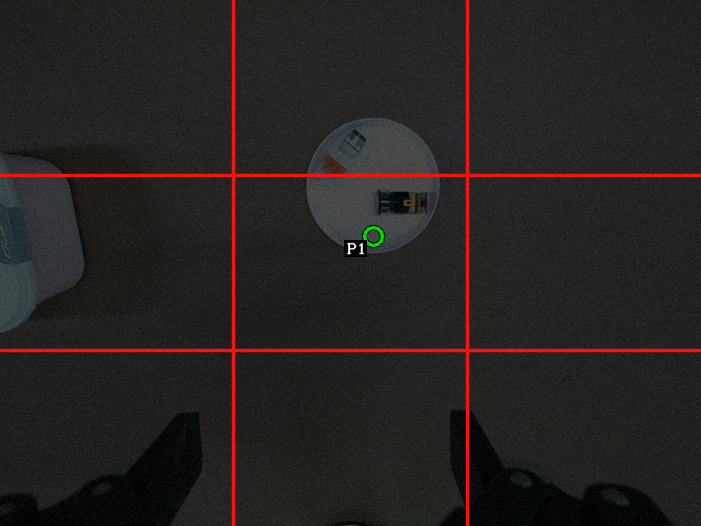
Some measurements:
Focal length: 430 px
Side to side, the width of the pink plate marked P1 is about 18.6 cm.
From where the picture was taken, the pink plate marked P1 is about 61.5 cm away.
